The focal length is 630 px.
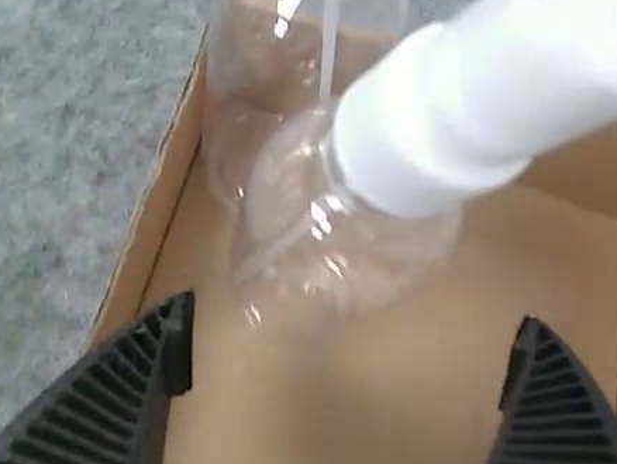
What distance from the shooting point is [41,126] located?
0.936 ft

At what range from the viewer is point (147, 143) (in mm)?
290

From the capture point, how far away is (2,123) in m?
0.28

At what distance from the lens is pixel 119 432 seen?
0.315ft

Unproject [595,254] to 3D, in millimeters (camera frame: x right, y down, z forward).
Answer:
(128, 10, 294)

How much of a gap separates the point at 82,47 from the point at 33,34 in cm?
2.4

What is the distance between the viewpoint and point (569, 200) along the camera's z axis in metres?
0.30

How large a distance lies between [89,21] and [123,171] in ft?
0.28

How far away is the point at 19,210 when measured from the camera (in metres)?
0.27

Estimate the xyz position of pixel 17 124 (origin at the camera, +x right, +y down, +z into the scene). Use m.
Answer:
(-0.133, -0.049, 0.283)

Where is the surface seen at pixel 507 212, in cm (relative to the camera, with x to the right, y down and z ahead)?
(9.0, -0.9, 29.4)

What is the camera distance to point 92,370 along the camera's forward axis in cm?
10.4

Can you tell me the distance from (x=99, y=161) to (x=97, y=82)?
4.3 cm

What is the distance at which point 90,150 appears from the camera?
0.28 metres

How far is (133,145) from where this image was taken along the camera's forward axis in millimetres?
288
